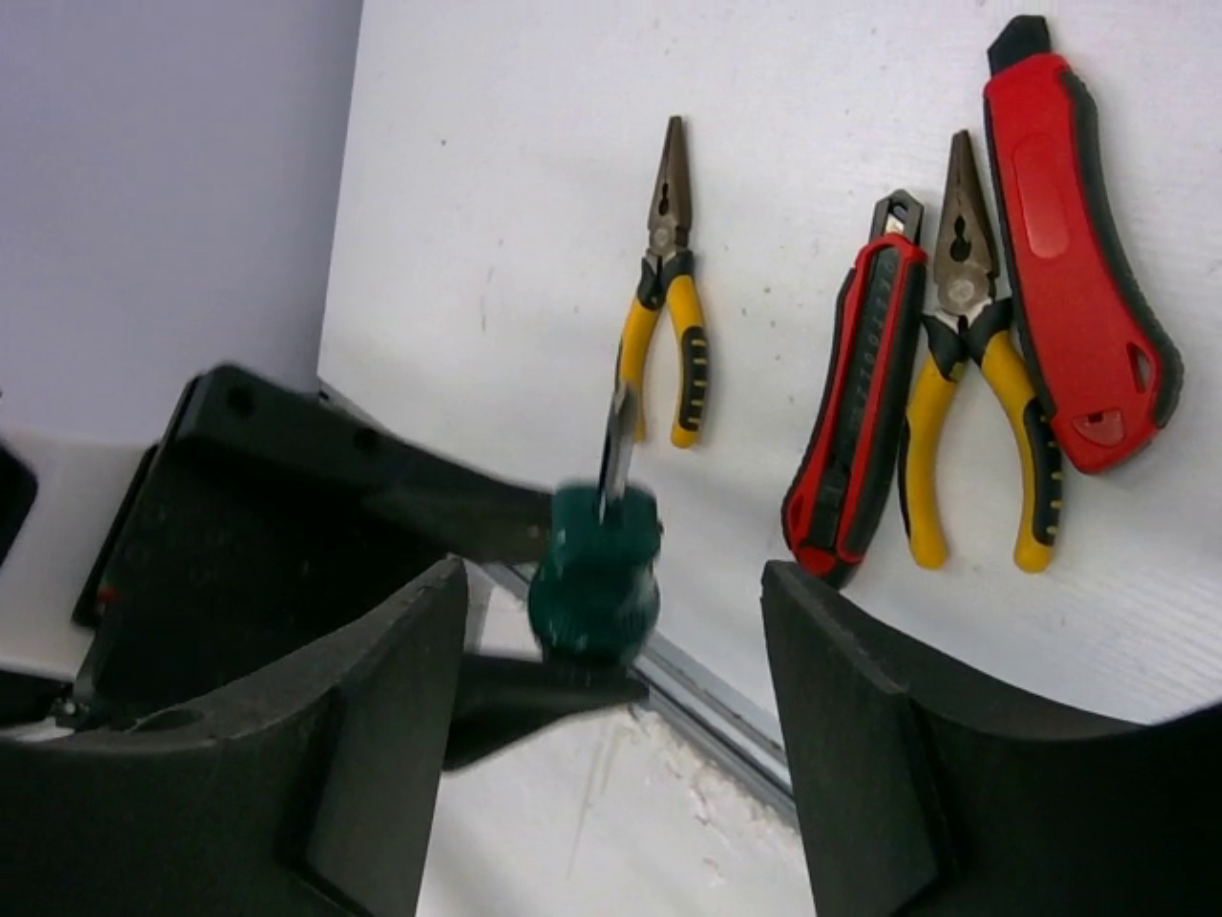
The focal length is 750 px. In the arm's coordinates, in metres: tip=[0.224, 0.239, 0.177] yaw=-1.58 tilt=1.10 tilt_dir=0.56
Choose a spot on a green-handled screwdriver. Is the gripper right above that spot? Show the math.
Green-handled screwdriver: at (592, 602)
Where the gripper would land: (985, 524)
Gap right in the image: about -0.027 m
Gap up in the image: about -0.009 m
Image right, in the arm's axes = (cos(yaw), sin(yaw)) = (cos(-1.58), sin(-1.58)) = (-0.009, -1.000)
Image up, in the arm's axes = (-sin(yaw), cos(yaw)) = (1.000, -0.009)
Move = gap right * image right + gap up * image up = -0.027 * (-0.009, -1.000) + (-0.009) * (1.000, -0.009) = (-0.009, 0.027) m
Goal = tip + move = (0.224, 0.239) + (-0.009, 0.027) = (0.215, 0.266) m
Length of the move = sqrt((-0.009)^2 + 0.027^2) = 0.028 m
Lined up (within 0.02 m)? 0.028 >= 0.02, so no
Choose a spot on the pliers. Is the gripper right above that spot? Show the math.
Pliers: at (969, 323)
Where the gripper would land: (985, 524)
Gap right in the image: about 0.000 m
Gap up in the image: about 0.074 m
Image right, in the arm's axes = (cos(yaw), sin(yaw)) = (cos(-1.58), sin(-1.58)) = (-0.009, -1.000)
Image up, in the arm's axes = (-sin(yaw), cos(yaw)) = (1.000, -0.009)
Move = gap right * image right + gap up * image up = 0.000 * (-0.009, -1.000) + 0.074 * (1.000, -0.009) = (0.074, -0.001) m
Goal = tip + move = (0.224, 0.239) + (0.074, -0.001) = (0.298, 0.238) m
Length of the move = sqrt(0.074^2 + (-0.001)^2) = 0.074 m
Lined up (within 0.02 m)? 0.074 >= 0.02, so no
